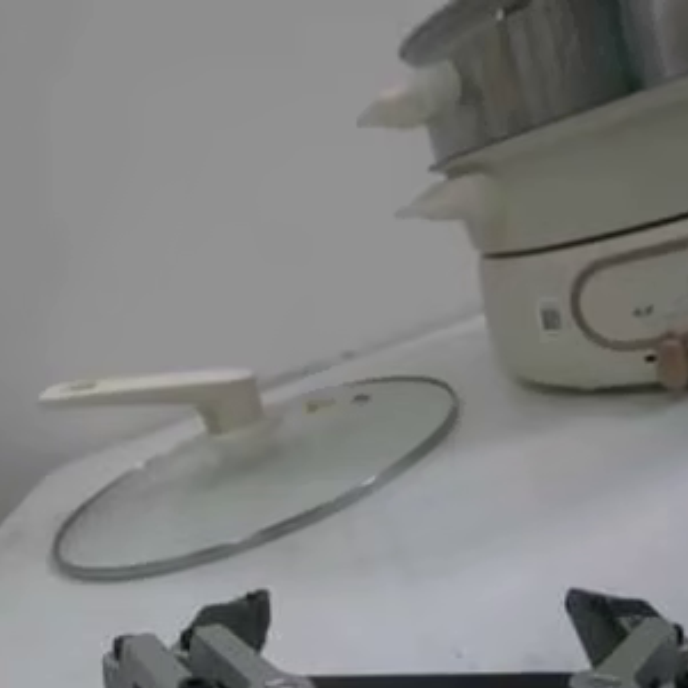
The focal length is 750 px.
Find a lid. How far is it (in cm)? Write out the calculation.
Location: (234, 490)
Edges: (58, 559), (457, 398)
Size in pixels = sqrt((457 - 58)^2 + (559 - 398)^2) = 430 px
Real size ≈ 27.0 cm
Depth = focal length * real size / size in pixels = 750 * 27.0 / 430 = 47.1 cm
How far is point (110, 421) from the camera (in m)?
0.76
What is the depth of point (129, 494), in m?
0.54
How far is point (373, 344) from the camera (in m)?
0.77
